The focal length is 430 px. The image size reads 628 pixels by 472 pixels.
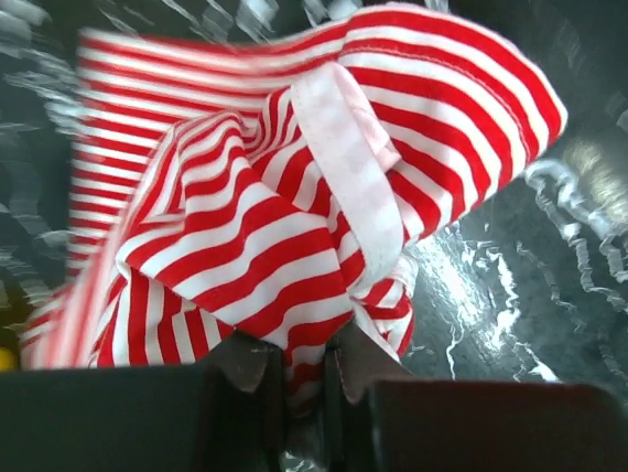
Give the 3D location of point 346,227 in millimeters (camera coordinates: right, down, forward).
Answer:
(8, -2, 104)

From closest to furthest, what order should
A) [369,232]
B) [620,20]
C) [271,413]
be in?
[271,413] < [369,232] < [620,20]

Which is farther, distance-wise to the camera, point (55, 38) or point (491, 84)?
point (55, 38)

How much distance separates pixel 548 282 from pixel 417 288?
70 millimetres

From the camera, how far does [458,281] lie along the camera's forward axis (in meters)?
0.231

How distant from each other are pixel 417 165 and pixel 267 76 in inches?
5.18

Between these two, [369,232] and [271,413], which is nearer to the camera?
[271,413]

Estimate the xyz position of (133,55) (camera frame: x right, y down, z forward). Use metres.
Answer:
(-0.096, -0.096, 0.229)

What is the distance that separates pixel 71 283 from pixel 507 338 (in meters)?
0.247

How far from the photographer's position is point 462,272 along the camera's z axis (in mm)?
230

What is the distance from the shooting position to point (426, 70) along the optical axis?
4.81 inches

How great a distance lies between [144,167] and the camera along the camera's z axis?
0.235m

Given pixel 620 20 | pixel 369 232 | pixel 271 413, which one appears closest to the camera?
pixel 271 413

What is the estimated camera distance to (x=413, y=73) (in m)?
0.123

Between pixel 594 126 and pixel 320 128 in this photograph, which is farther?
pixel 594 126

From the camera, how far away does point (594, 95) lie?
21.6cm

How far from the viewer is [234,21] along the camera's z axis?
0.733ft

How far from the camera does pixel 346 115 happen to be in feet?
0.371

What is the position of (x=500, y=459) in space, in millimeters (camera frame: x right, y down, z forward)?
(13, 16, 30)

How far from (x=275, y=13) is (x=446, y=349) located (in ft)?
0.657

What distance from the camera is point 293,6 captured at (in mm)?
221

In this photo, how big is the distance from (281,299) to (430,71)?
0.258 feet

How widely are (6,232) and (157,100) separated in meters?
0.117
